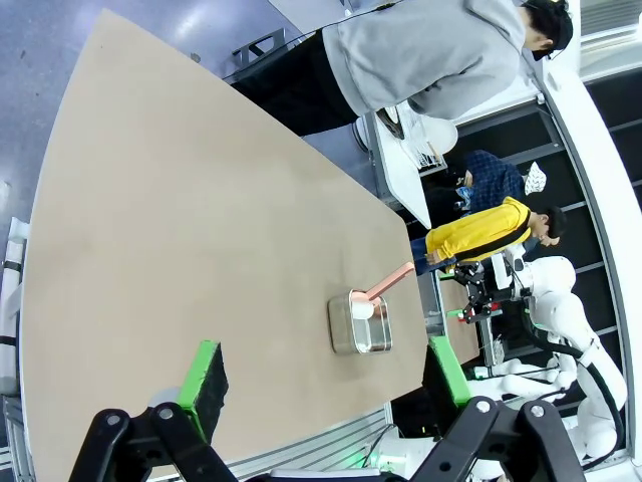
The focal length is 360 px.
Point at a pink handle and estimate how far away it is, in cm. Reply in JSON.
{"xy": [391, 280], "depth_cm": 69.4}
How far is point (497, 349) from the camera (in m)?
2.72
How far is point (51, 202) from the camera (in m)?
0.29
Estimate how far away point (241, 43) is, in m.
2.21
